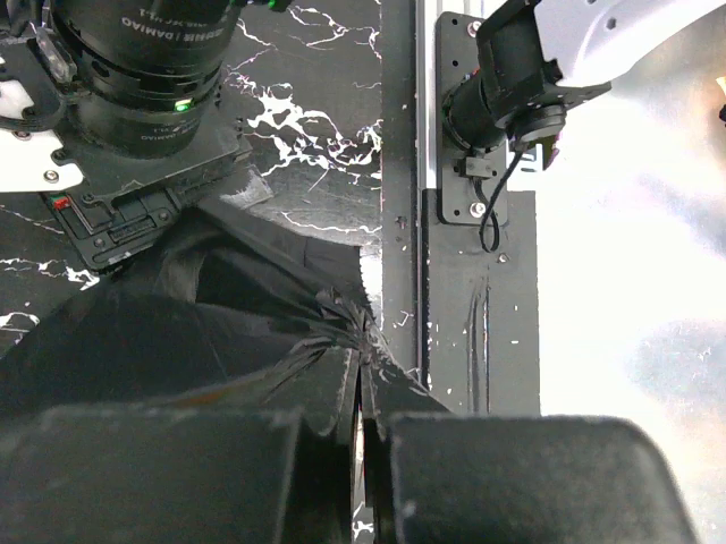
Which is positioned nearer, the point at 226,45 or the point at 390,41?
the point at 226,45

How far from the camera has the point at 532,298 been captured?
432mm

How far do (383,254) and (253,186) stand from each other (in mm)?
182

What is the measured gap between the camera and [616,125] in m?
0.48

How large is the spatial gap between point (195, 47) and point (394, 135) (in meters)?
0.30

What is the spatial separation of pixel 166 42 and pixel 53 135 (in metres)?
0.08

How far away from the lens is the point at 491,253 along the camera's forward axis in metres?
0.42

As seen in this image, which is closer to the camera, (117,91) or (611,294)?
(117,91)

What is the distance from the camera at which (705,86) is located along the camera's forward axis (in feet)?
1.71

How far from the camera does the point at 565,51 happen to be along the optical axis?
258mm

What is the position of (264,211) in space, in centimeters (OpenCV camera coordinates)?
(-8.2, -5.3, 36.4)

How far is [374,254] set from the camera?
38.9 cm

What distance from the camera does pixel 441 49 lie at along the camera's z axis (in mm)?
407

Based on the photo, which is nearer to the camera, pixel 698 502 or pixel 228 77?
pixel 228 77

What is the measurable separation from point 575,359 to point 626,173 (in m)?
0.21

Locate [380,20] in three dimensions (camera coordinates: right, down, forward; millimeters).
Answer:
(15, -233, 401)

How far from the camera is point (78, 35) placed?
0.453ft

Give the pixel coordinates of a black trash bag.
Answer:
[216, 340]
